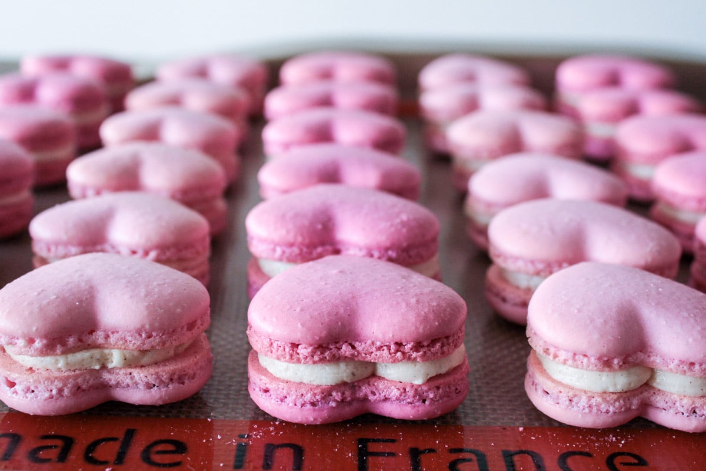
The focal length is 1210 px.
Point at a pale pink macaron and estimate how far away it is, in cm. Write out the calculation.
Pixel: (357, 344)
Edge pixels: (249, 340), (463, 346)
Apparent size = sqrt((463 - 249)^2 + (346 - 340)^2) = 214 px
Actual size ≈ 4.6 cm
Distance from the camera = focal length * actual size / apparent size = 1210 * 4.6 / 214 = 26.0 cm
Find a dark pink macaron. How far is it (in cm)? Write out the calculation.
Pixel: (339, 230)
Edge pixels: (246, 232), (438, 227)
Apparent size = sqrt((438 - 246)^2 + (232 - 227)^2) = 192 px
Actual size ≈ 4.8 cm
Distance from the camera = focal length * actual size / apparent size = 1210 * 4.8 / 192 = 30.2 cm
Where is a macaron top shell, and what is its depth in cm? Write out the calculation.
Pixel: (356, 310)
Edge pixels: (247, 310), (463, 314)
Apparent size = sqrt((463 - 247)^2 + (314 - 310)^2) = 216 px
Actual size ≈ 4.6 cm
Distance from the camera = focal length * actual size / apparent size = 1210 * 4.6 / 216 = 25.8 cm
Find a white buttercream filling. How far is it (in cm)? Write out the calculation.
Pixel: (362, 369)
Edge pixels: (265, 368), (462, 362)
Apparent size = sqrt((462 - 265)^2 + (368 - 362)^2) = 197 px
Actual size ≈ 4.3 cm
Distance from the camera = focal length * actual size / apparent size = 1210 * 4.3 / 197 = 26.4 cm
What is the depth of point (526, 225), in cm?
31.2
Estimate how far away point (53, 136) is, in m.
0.399
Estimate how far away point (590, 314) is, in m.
0.262
